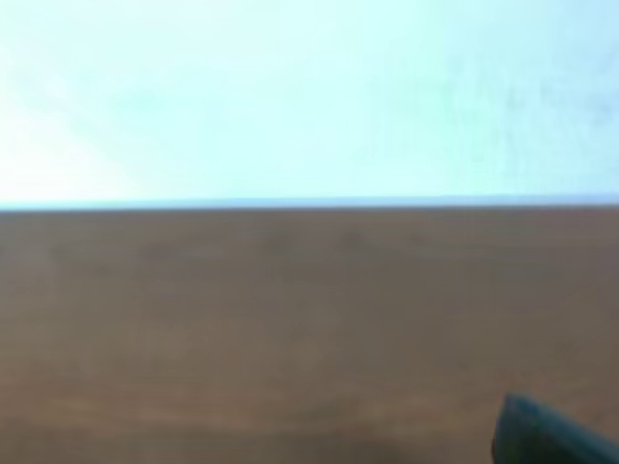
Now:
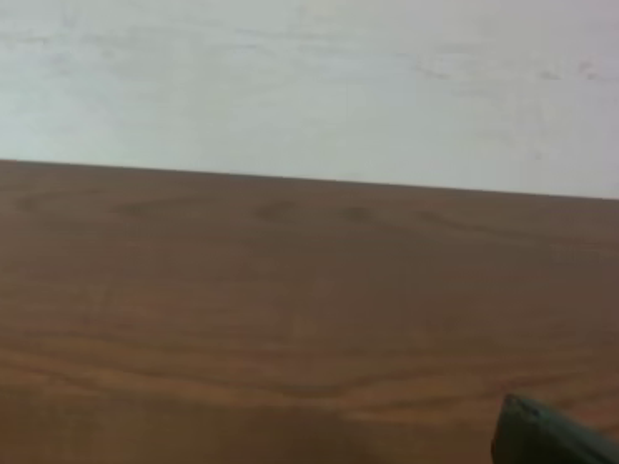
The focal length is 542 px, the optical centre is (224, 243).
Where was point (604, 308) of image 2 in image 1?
[569, 317]
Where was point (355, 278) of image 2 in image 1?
[348, 305]
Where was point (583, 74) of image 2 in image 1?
[545, 99]
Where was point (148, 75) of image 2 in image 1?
[153, 128]
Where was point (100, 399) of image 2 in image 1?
[138, 435]
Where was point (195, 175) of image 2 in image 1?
[202, 210]
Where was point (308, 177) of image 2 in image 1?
[304, 205]
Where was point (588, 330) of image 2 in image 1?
[553, 339]
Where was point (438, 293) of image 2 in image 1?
[422, 314]
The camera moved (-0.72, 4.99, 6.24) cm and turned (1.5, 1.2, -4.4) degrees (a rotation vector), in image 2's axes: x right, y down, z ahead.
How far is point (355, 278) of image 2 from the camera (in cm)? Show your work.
Same point in image 1: (348, 305)
Lens distortion: small
Without the rotation = (348, 305) rotated by (-1.5, -1.2, 4.4) degrees = (331, 328)
Disparity in y = 328 − 278 = 50 px
Pixels from centre = 328 − 243 = 85 px
Depth = (focal length × move down − pixels from centre × move ahead) / disparity = (542 × 4.99 − 85 × 6.24) / 50 = (2704.58 − 530.4) / 50 = 2174.18 / 50 = 43.5 cm
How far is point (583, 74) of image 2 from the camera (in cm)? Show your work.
Same point in image 1: (545, 99)
Lens distortion: small
Without the rotation = (545, 99) rotated by (-1.5, -1.2, 4.4) degrees = (537, 140)
Disparity in y = 140 − 74 = 66 px
Pixels from centre = 140 − 243 = -103 px
Depth = (focal length × move down − pixels from centre × move ahead) / disparity = (542 × 4.99 − (-103) × 6.24) / 66 = (2704.58 − (-642.72)) / 66 = 3347.3 / 66 = 50.7 cm
